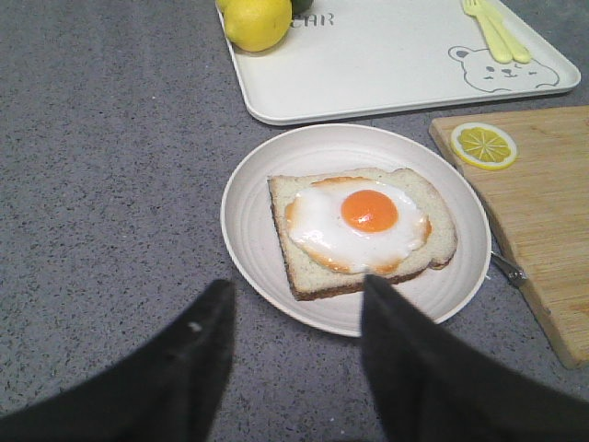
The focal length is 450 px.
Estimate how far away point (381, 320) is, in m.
0.098
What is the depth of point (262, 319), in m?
0.303
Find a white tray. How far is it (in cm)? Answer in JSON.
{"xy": [366, 57], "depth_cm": 52.2}
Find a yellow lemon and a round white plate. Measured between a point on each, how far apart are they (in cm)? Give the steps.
Yellow lemon: at (256, 23), depth ≈ 47.6 cm
Round white plate: at (322, 147), depth ≈ 40.1 cm
Offset across the image ≈ 15.3 cm
Depth offset = 47.6 - 40.1 = 7.5 cm
Distance = √(offset across the image² + depth offset²) = √(15.3² + 7.5²) = 17.0 cm
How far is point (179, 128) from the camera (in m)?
0.422
